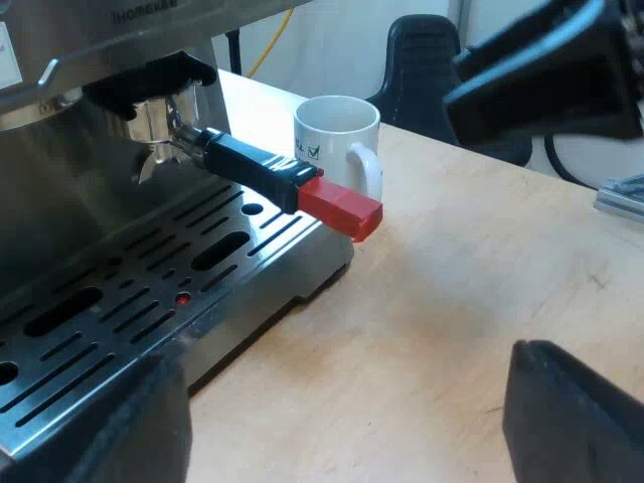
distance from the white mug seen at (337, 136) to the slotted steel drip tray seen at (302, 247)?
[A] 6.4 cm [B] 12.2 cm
B

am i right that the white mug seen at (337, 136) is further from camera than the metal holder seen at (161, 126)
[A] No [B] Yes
B

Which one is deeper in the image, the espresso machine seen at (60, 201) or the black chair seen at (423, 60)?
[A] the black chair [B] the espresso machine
A

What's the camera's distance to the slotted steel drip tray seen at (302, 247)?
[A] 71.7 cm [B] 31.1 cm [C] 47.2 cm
C

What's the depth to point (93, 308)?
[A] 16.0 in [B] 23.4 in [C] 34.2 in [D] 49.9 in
A

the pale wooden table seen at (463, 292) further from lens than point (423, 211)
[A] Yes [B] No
B

